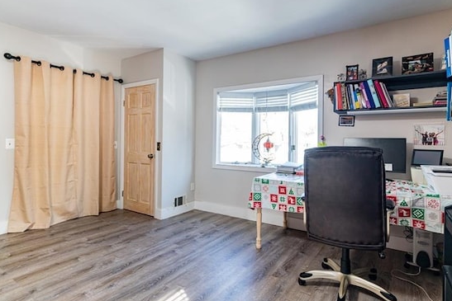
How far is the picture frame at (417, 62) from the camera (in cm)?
241.8
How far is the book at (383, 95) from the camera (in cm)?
251.8
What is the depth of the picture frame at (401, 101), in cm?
254.5
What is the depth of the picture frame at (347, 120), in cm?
292.9
